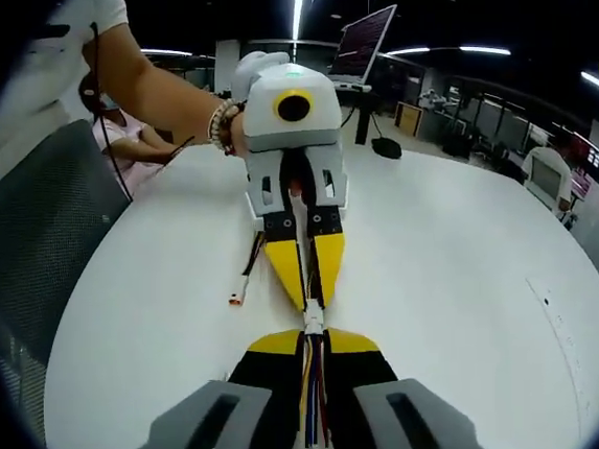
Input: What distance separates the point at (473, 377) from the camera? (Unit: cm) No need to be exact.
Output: The camera is 10cm from the point at (473, 377).
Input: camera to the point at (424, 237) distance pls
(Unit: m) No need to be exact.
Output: Approximately 0.24m.
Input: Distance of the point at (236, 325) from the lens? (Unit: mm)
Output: 147mm from the camera.
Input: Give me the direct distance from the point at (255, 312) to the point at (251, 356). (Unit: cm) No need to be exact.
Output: They're about 8cm apart.
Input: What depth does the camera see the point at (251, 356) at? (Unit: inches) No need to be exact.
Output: It's roughly 3in from the lens.
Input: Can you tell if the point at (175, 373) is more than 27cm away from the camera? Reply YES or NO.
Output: NO
